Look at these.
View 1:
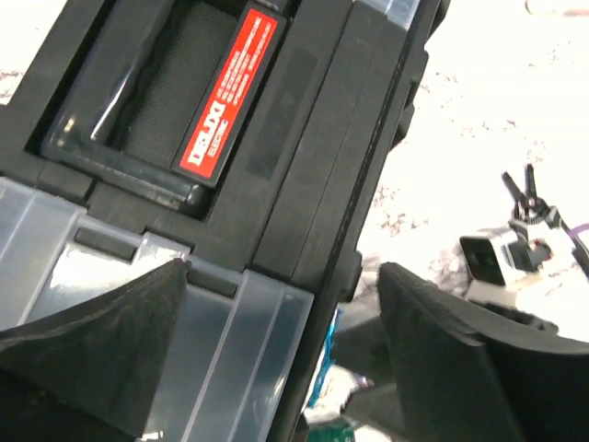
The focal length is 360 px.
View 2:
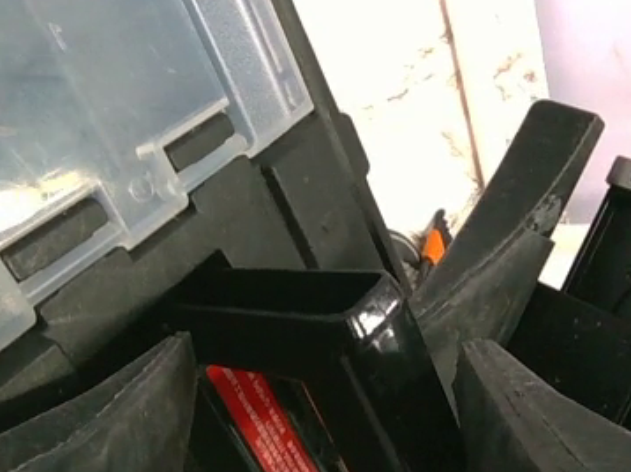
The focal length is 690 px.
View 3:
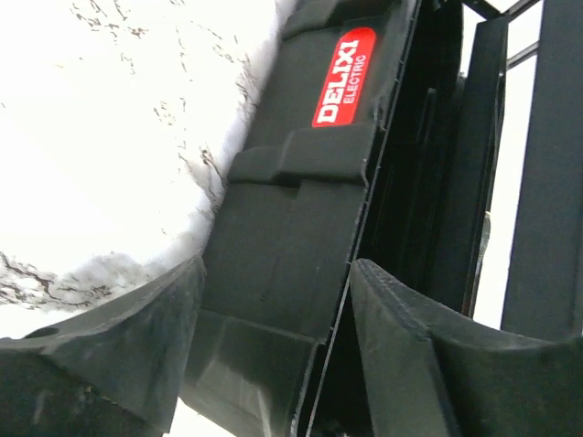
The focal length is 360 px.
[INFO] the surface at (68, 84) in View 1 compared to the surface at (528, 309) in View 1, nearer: the surface at (68, 84) in View 1
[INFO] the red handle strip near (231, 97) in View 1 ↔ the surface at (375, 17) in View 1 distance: 9.0 centimeters
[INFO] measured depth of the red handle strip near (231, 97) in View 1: 16.8 centimeters
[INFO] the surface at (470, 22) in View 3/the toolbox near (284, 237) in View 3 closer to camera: the toolbox near (284, 237) in View 3
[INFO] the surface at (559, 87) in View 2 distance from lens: 76.2 centimeters
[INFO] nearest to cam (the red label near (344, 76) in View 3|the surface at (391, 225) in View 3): the red label near (344, 76) in View 3
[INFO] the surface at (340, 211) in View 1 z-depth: 17.3 centimeters
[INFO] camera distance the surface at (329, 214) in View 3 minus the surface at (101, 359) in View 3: 9.8 centimeters
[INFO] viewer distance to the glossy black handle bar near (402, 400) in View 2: 13.0 centimeters
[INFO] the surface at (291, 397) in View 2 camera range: 16.3 centimeters
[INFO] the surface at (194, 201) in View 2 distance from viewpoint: 16.4 centimeters
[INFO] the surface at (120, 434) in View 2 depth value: 9.6 centimeters
